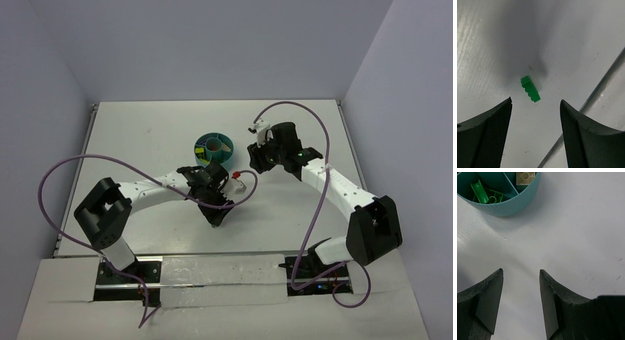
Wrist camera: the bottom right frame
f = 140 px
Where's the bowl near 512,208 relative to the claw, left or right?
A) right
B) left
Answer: B)
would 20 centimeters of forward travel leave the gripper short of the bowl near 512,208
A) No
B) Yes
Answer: A)
